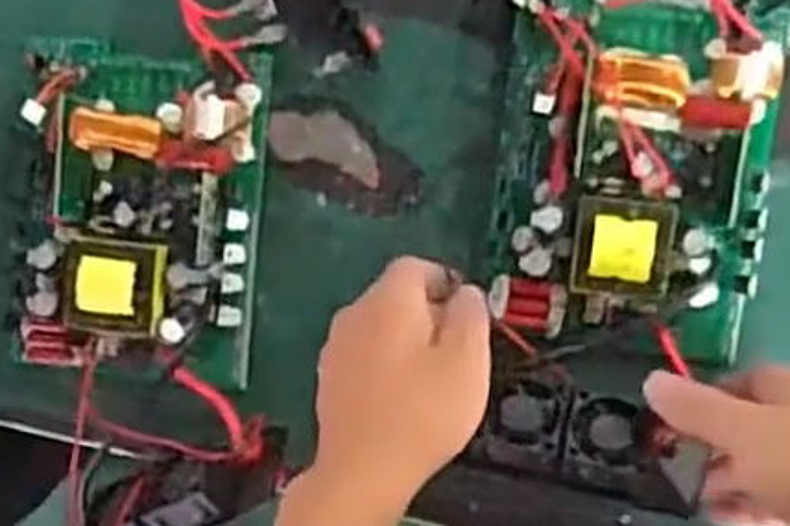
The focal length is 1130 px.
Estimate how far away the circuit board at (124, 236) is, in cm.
55.3
